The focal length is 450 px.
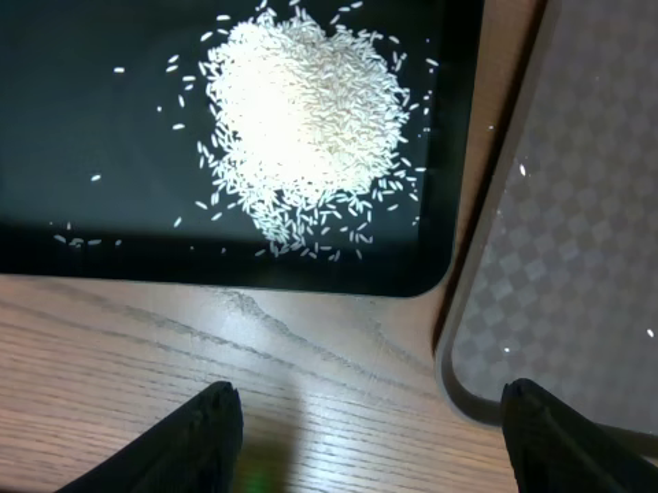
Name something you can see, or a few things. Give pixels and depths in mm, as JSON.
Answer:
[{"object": "rice", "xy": [310, 117], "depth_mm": 254}, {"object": "black tray", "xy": [63, 137], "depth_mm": 253}]

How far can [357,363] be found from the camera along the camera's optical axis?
0.937ft

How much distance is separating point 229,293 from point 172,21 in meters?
0.154

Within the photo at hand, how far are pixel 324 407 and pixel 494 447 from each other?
124 mm

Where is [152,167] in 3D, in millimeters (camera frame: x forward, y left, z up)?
(257, 97, 44)

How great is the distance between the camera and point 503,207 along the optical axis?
267mm

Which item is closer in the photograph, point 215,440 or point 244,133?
point 215,440

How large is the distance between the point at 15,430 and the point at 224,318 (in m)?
0.144

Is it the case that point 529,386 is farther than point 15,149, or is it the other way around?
point 15,149

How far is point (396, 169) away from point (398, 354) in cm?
11.8

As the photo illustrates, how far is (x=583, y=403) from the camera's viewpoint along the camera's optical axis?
29.2 centimetres

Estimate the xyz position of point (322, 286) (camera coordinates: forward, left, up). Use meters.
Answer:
(0.247, 0.003, -0.022)

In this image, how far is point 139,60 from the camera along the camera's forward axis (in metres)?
0.247

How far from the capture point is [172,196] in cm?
26.0

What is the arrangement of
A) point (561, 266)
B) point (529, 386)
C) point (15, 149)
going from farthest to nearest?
point (561, 266) → point (15, 149) → point (529, 386)

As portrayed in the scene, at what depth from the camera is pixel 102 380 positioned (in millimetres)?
281

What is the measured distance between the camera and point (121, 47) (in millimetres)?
246

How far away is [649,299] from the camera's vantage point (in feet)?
0.922
